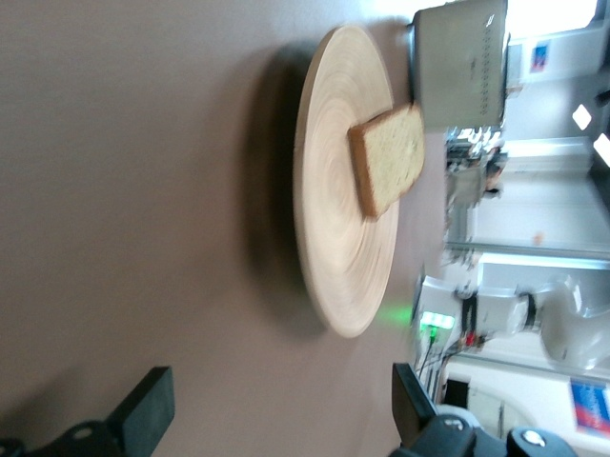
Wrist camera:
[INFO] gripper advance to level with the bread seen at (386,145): 277 mm.
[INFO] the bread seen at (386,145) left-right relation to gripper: Right.
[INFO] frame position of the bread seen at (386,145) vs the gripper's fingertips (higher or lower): Higher.
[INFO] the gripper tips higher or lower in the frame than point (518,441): Higher.
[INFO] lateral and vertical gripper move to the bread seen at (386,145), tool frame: Right by 101 mm, then up by 140 mm.
